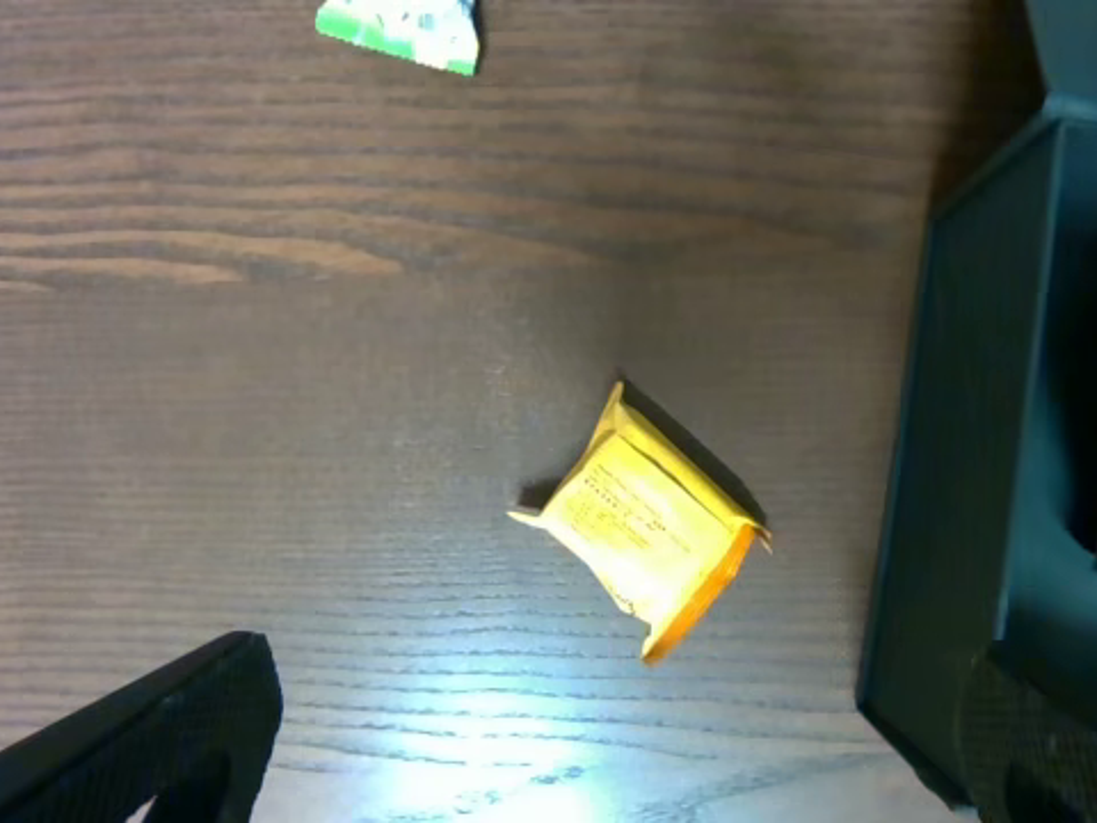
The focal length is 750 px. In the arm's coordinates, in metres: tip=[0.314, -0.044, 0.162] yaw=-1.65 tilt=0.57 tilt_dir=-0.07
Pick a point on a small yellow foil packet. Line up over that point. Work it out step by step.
Small yellow foil packet: pixel (641, 515)
Spot straight below the gripper: (613, 567)
Offset right in the picture: about 0.009 m
Offset up in the picture: about 0.017 m
Picture right, in the arm's axes = (cos(yaw), sin(yaw)) = (cos(-1.65), sin(-1.65)) = (-0.079, -0.997)
Picture up, in the arm's axes = (-sin(yaw), cos(yaw)) = (0.997, -0.079)
Move = offset right * picture right + offset up * picture up = 0.009 * (-0.079, -0.997) + 0.017 * (0.997, -0.079) = (0.016, -0.010) m
Goal = tip + move = (0.314, -0.044) + (0.016, -0.010) = (0.330, -0.054) m
Distance to move = sqrt(0.016^2 + (-0.010)^2) = 0.019 m
Lined up before moving (within 0.02 m)? 0.019 < 0.02, so yes
